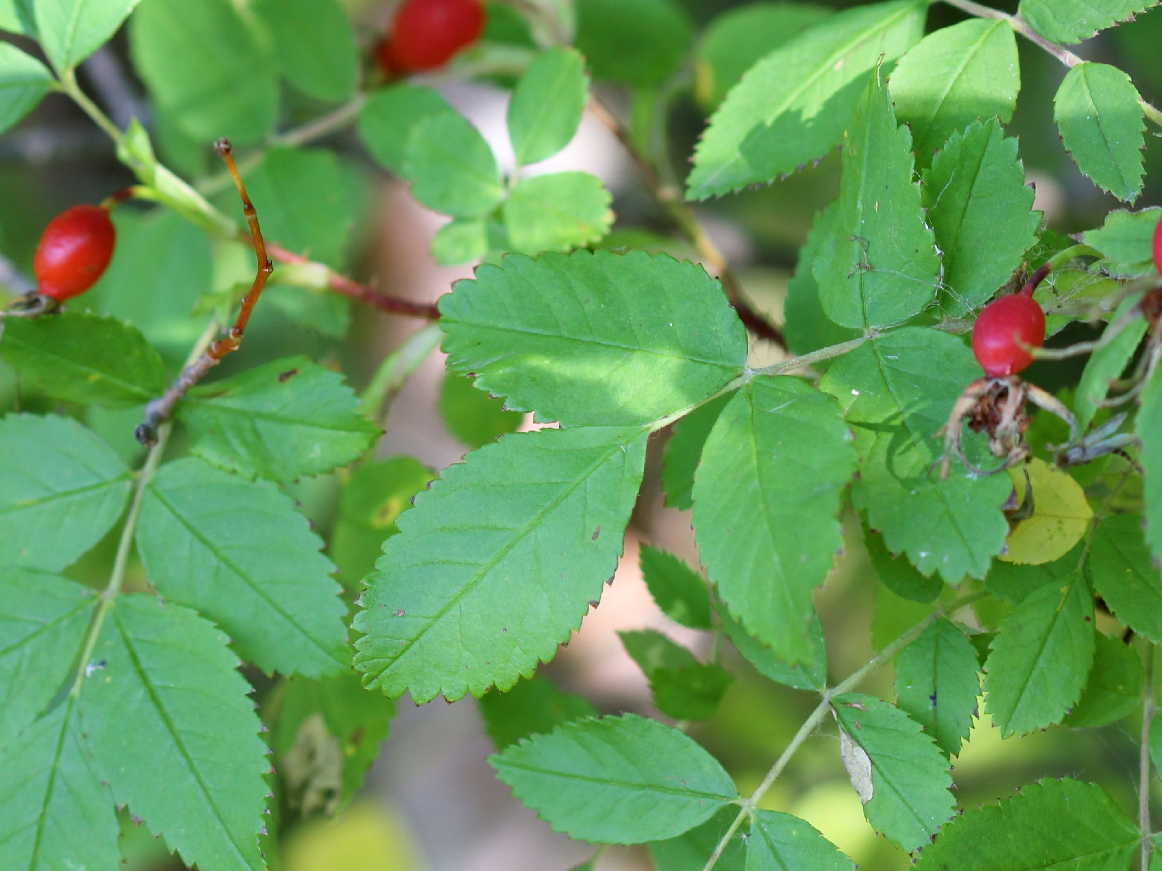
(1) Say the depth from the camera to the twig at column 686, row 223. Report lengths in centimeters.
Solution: 19.7 centimetres
